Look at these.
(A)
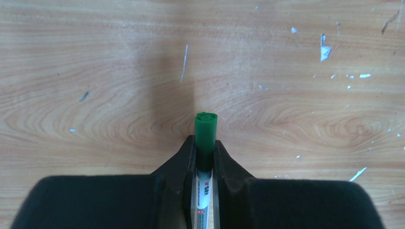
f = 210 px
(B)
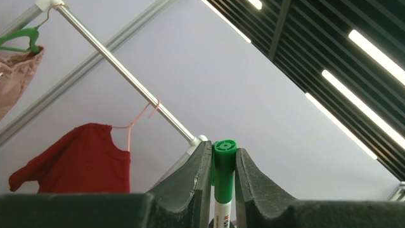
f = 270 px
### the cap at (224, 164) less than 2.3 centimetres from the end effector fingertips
yes

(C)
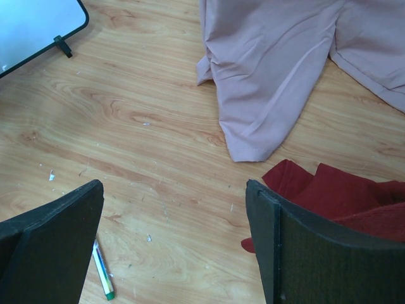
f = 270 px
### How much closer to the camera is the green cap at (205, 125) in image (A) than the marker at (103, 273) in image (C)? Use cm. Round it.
22

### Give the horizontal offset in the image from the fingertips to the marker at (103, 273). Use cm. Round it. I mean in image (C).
left 9

